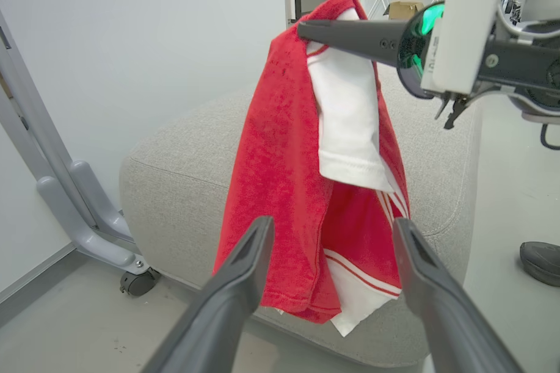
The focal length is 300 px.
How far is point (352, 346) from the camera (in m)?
0.412
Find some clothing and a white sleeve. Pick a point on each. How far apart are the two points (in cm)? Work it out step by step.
Clothing: pixel (317, 174), depth: about 20.7 cm
White sleeve: pixel (341, 71), depth: about 19.9 cm
Gap in the image plane: about 7.1 cm
Depth gap = 20.7 - 19.9 = 0.8 cm
Straight-line distance = sqrt(gap in the image plane^2 + depth gap^2) = sqrt(7.1^2 + 0.8^2) = 7.1 cm
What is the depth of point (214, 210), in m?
0.396
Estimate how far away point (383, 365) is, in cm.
42.3
